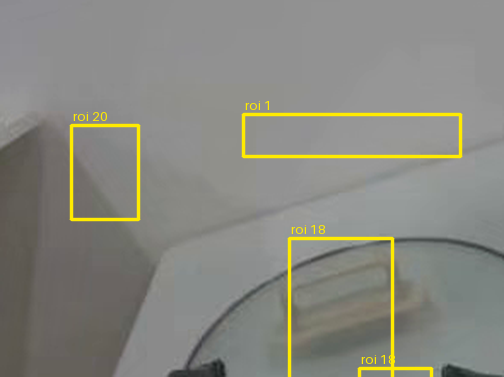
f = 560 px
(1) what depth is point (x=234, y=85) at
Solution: About 0.638 m from the camera.
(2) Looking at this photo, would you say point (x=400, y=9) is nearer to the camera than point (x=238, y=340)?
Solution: no
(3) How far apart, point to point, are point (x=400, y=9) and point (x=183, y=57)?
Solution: That's roughly 0.237 m.
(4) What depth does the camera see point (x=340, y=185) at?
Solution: The camera is 0.671 m from point (x=340, y=185).
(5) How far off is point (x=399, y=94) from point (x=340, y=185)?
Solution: Estimated: 0.125 m.
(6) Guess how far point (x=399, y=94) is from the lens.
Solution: It's roughly 0.629 m from the lens.
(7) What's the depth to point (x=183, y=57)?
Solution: About 0.630 m from the camera.
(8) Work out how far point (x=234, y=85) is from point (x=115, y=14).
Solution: My estimate is 0.141 m.
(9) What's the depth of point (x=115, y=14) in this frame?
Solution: It's roughly 0.618 m from the lens.
